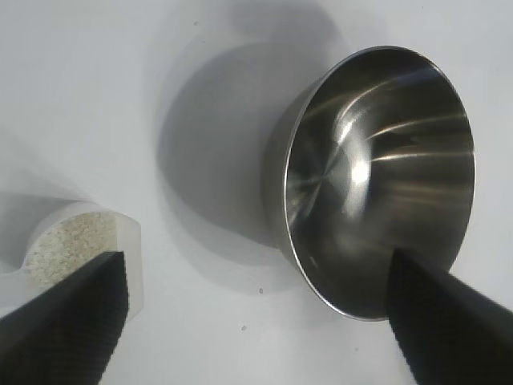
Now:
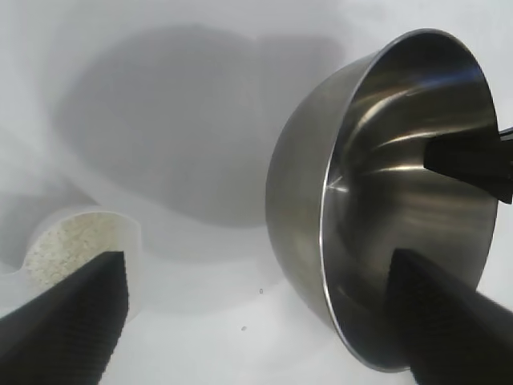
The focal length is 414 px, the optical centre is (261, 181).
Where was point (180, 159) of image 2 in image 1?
[181, 157]
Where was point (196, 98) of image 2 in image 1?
[197, 96]
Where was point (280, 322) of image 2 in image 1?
[282, 322]
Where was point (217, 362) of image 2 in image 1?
[219, 362]
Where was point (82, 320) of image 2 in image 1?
on the gripper
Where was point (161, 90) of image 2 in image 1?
[161, 88]
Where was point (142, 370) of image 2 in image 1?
[143, 370]
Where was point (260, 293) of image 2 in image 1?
[261, 292]
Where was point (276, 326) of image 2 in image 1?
[278, 325]
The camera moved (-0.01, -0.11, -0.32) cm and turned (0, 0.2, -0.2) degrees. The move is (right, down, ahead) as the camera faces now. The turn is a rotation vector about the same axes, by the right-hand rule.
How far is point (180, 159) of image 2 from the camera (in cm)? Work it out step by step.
Match in image 1: (181, 157)
Lens distortion: small
Corrected for the turn = (181, 157) rotated by (0, -0.2, 0.2) degrees = (180, 157)
Disparity in y = 157 − 159 = -2 px, too small to triangulate
Depth by eye ≈ 34.4 cm
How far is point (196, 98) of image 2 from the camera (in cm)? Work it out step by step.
Match in image 1: (197, 96)
Lens distortion: small
Corrected for the turn = (197, 96) rotated by (0, -0.2, 0.2) degrees = (196, 96)
Disparity in y = 96 − 98 = -2 px, too small to triangulate
Depth by eye ≈ 34.8 cm
